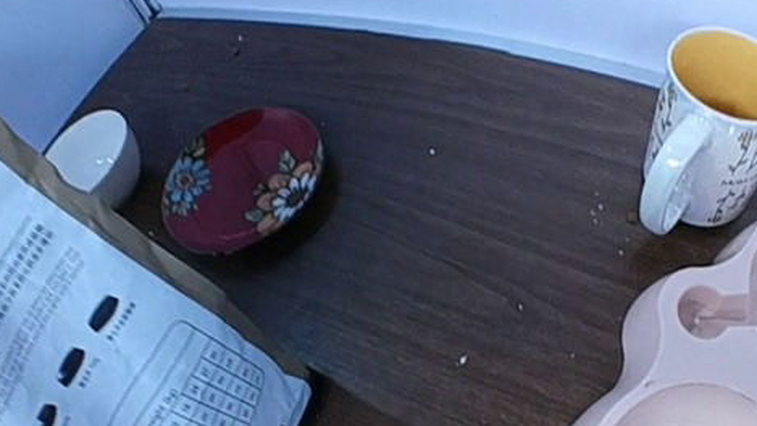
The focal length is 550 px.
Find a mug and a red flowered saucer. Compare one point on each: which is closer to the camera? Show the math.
Mug: at (727, 99), depth ≈ 31.9 cm
Red flowered saucer: at (239, 183), depth ≈ 46.8 cm
Compare the depths: 31.9 < 46.8
Answer: mug
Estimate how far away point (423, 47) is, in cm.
51.1
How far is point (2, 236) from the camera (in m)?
0.177
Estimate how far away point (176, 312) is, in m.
0.232
